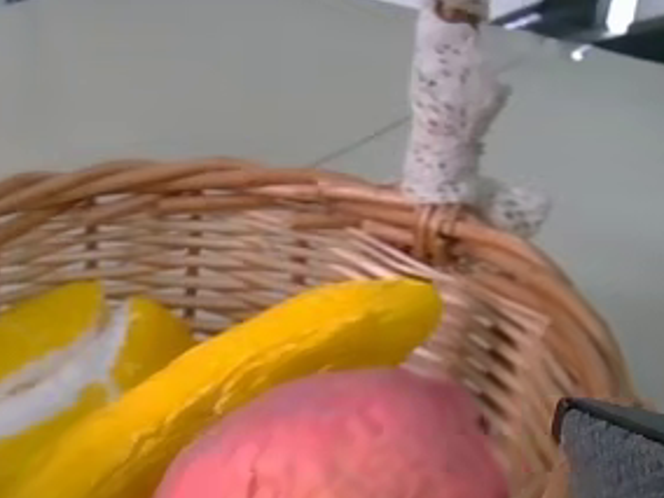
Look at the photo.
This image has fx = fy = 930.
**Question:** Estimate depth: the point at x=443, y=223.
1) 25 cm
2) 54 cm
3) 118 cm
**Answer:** 1)

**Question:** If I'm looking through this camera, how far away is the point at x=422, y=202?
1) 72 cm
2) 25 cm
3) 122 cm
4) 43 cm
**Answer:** 2)

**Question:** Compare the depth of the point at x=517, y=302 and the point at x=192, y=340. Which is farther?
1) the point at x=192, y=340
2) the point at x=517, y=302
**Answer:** 1)

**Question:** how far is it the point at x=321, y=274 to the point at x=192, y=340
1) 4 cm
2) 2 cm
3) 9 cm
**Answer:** 1)

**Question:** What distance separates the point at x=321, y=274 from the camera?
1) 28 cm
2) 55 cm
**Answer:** 1)

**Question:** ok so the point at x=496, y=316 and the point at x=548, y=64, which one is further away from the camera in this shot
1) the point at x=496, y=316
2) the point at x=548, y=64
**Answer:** 2)

